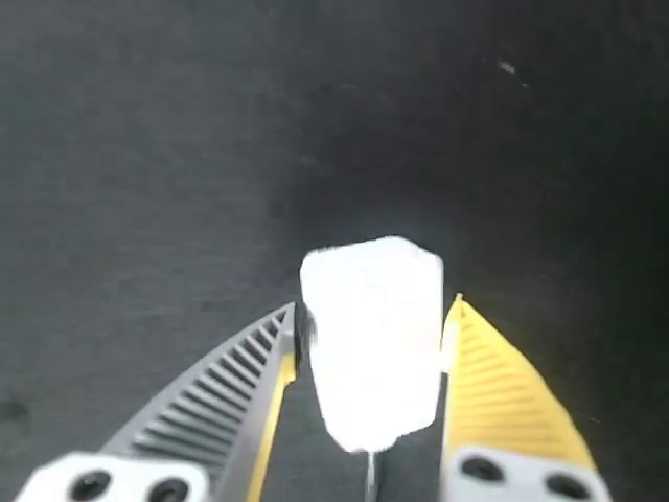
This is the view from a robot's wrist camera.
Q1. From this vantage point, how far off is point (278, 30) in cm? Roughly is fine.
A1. 11 centimetres, roughly.

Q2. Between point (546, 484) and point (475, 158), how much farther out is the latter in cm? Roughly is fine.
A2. 5 centimetres, approximately.

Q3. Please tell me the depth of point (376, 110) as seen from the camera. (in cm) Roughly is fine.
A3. The depth is 11 centimetres.

